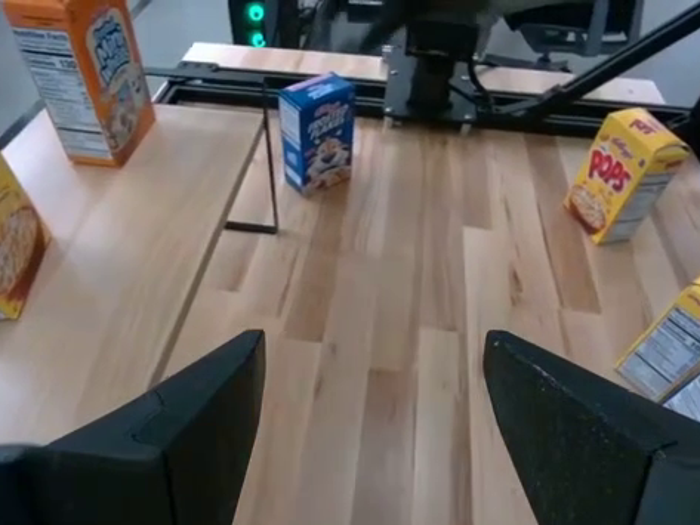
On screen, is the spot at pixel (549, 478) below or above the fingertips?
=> Below.
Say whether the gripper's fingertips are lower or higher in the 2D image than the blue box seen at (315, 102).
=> Lower.
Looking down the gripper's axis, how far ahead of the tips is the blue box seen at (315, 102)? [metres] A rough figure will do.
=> 0.42 m.
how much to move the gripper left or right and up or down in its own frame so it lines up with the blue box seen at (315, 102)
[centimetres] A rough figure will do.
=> Left 3 cm, up 5 cm.
